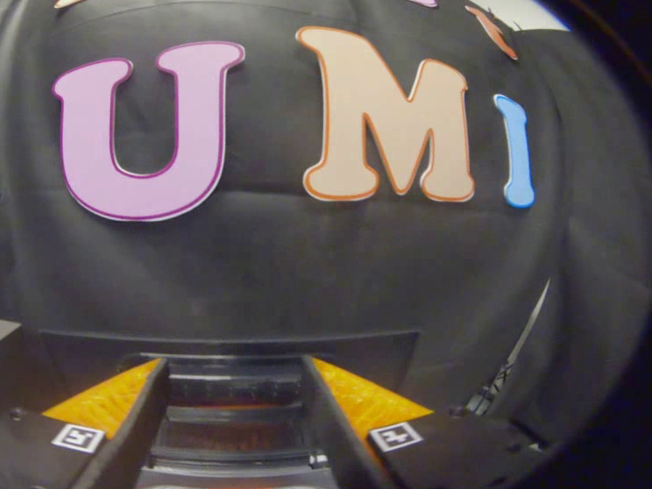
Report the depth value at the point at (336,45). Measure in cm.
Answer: 32.3 centimeters
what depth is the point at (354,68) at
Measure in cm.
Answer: 33.8 centimeters
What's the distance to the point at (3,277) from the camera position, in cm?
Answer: 25.6 centimeters
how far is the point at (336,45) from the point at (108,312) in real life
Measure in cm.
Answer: 55.7 centimeters
